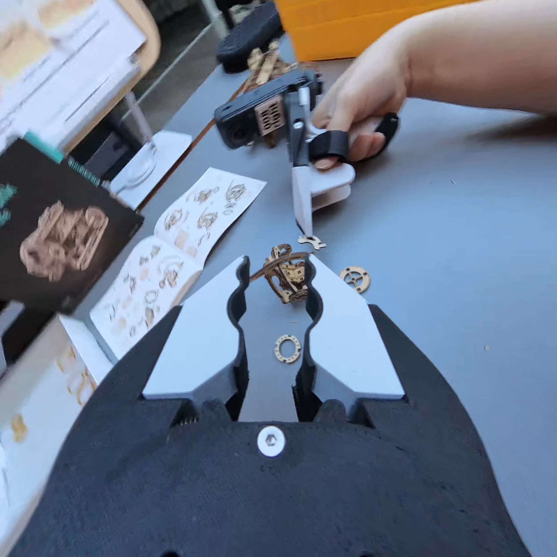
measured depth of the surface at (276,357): 8.8 inches
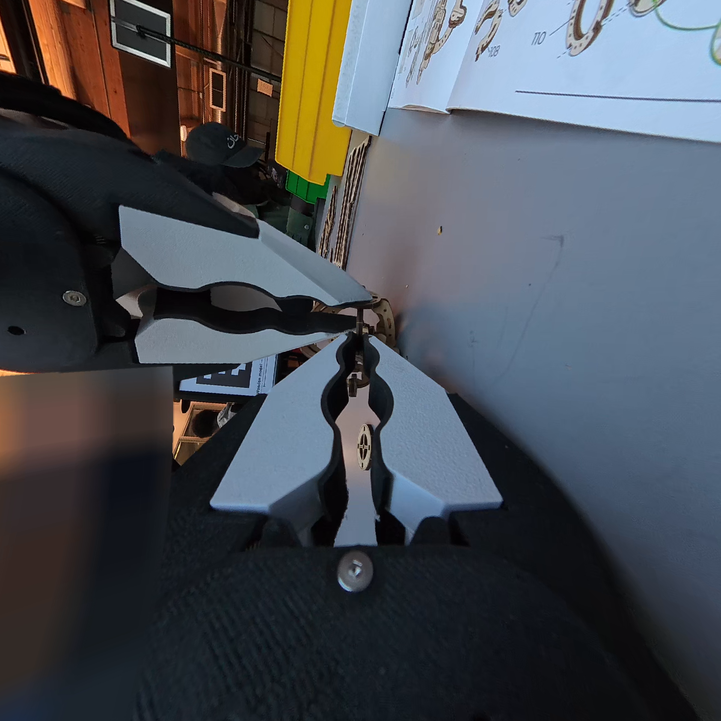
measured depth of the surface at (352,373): 6.6 inches
